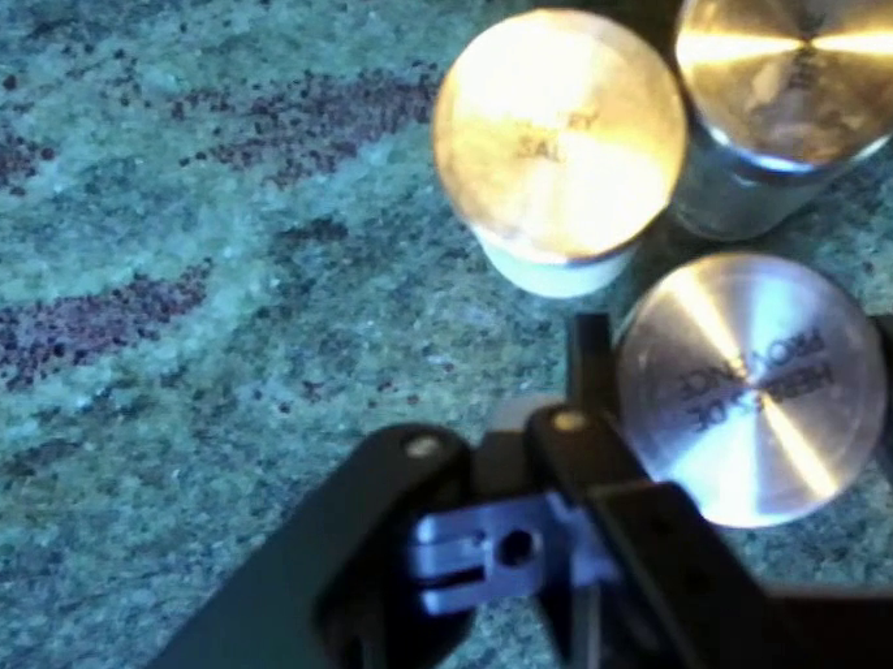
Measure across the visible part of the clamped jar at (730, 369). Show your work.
Actual size ≈ 4.2 cm
Edge pixels: (639, 298), (862, 472)
Apparent size = √((862 − 639)² + (472 − 298)²) = 283 px
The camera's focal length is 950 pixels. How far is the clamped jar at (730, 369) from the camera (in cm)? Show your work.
Distance from the camera = focal length × actual size / apparent size = 950 × 4.2 / 283 = 14.1 cm
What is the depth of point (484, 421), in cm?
25.0
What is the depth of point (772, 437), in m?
0.140
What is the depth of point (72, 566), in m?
0.247
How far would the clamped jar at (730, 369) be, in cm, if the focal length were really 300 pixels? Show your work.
Distance from the camera = focal length × actual size / apparent size = 300 × 4.2 / 283 = 4.5 cm
